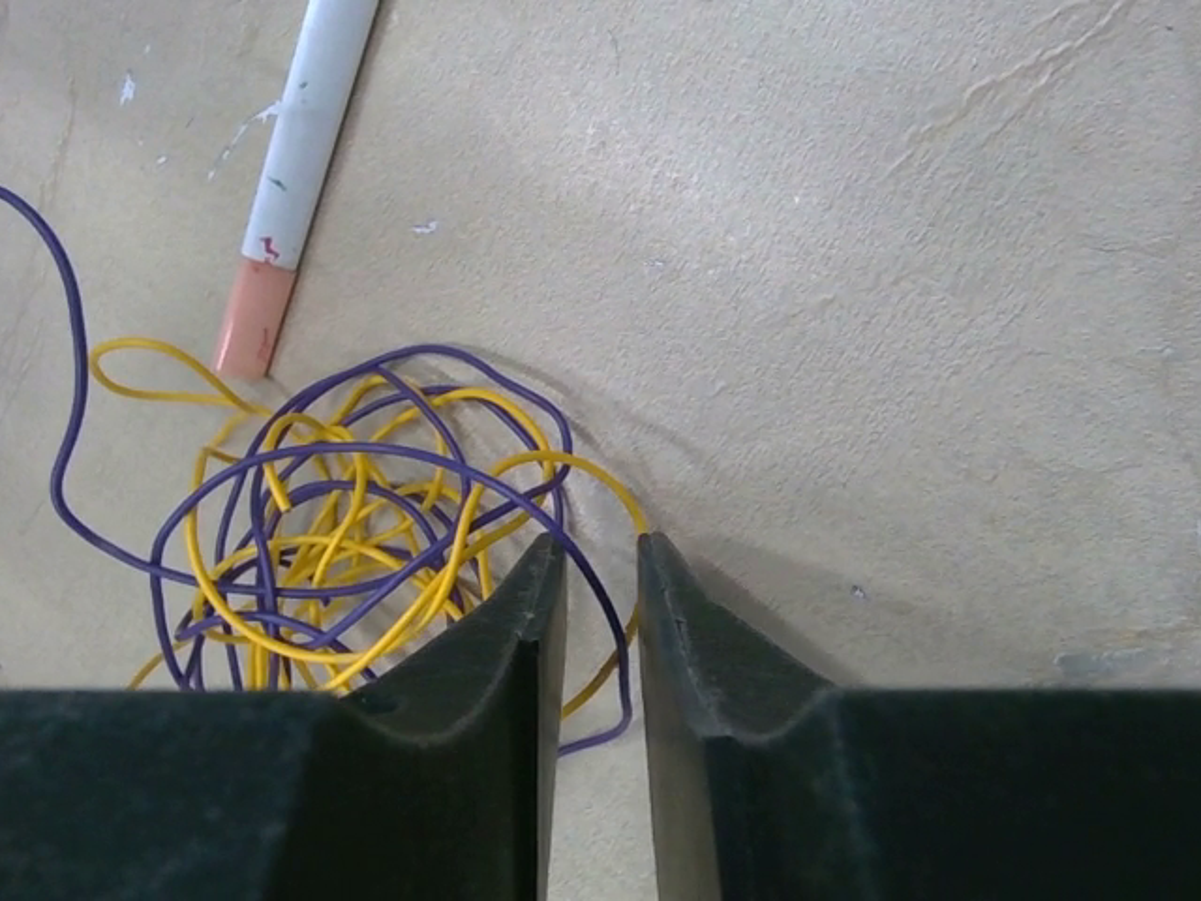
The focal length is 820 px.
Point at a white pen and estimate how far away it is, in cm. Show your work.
Pixel: (291, 207)
Endpoints: (262, 176), (319, 193)
Size in pixels = √((319 - 262)² + (193 - 176)²) = 59 px
True size ≈ 1.3 cm
Depth = focal length · true size / size in pixels = 820 · 1.3 / 59 = 18.1 cm
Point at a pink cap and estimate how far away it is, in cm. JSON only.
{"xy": [263, 282], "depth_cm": 19.1}
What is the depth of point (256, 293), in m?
0.19
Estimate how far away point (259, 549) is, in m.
0.18
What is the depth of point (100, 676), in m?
0.25
